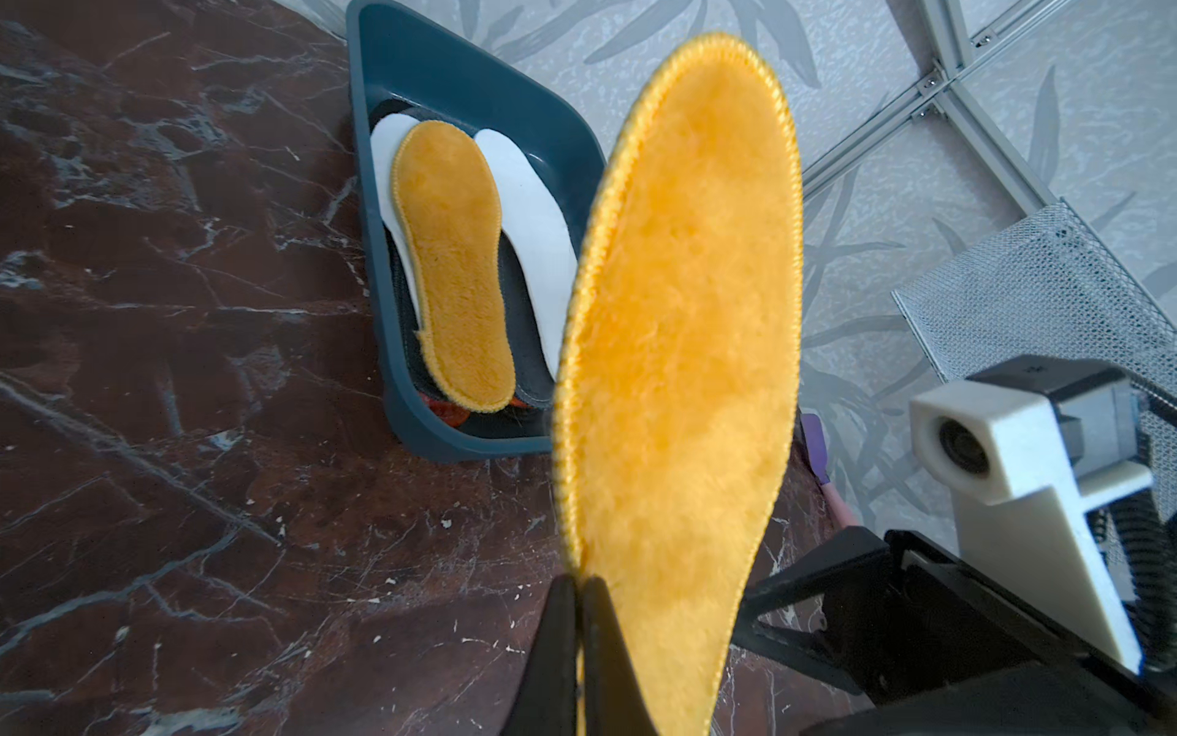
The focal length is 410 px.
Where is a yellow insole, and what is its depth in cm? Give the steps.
Pixel: (443, 182)
Endpoints: (414, 274), (497, 259)
Apparent size = sqrt((497 - 414)^2 + (274 - 259)^2) = 84 px
True size ≈ 5.9 cm
Distance from the camera = focal length * true size / apparent size = 410 * 5.9 / 84 = 28.8 cm
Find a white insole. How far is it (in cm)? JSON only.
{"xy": [533, 218], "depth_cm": 36.0}
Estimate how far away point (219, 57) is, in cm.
29.3
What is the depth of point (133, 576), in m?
0.173
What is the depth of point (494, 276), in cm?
29.1
